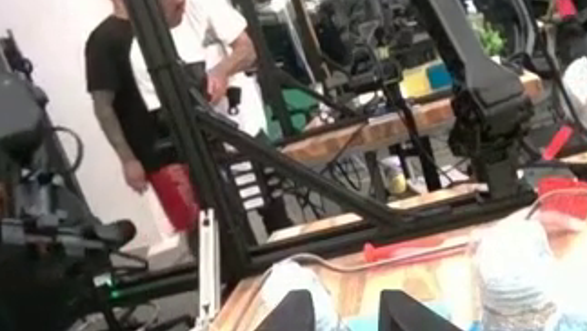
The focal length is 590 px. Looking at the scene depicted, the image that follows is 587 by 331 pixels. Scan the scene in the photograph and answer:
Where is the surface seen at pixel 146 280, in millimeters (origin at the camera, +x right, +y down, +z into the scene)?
(-230, 181, 916)

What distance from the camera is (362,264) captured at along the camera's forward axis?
0.712 meters

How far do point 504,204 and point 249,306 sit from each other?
33.2cm

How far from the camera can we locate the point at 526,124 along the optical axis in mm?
702

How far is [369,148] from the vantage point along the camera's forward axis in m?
1.827

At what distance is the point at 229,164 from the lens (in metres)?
0.847

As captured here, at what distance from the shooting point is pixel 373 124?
1.810 m

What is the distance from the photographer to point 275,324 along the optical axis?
8.9 centimetres

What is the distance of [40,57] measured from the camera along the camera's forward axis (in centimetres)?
376.4

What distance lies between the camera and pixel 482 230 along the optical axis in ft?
2.281

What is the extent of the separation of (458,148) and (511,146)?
0.205 feet

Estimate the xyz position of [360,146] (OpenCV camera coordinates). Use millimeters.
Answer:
(206, -55, 1824)

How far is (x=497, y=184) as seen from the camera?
0.719 metres

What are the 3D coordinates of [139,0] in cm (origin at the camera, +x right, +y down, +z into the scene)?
(-19.4, -20.5, 77.3)
